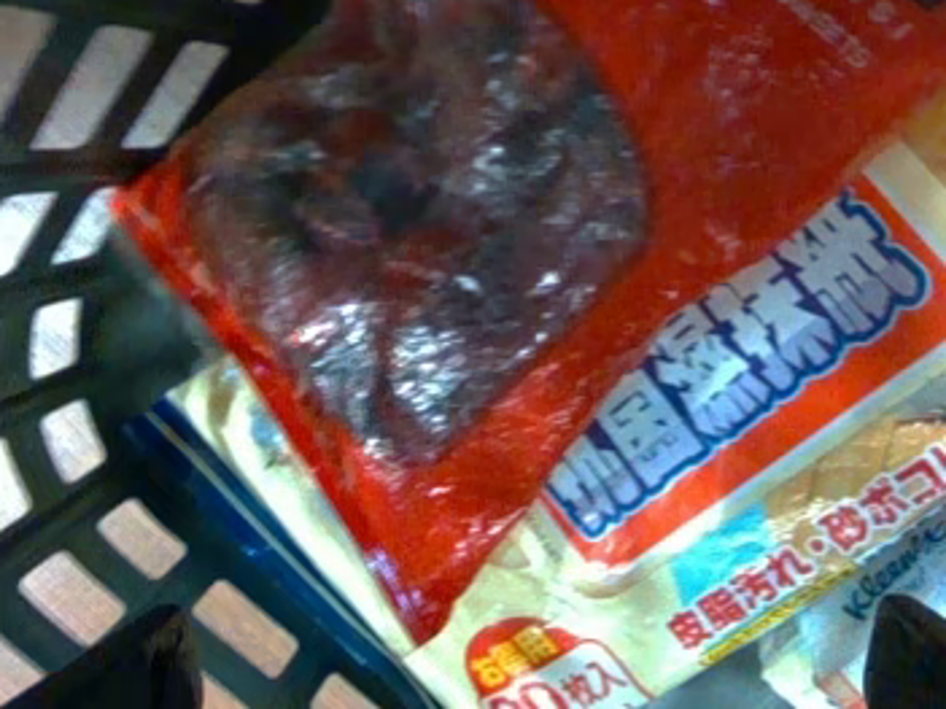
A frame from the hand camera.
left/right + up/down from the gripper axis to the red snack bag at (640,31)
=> Move 2 cm to the right and 6 cm up.
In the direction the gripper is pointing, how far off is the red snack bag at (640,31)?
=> It's 6 cm.
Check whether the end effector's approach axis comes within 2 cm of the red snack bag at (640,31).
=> No.
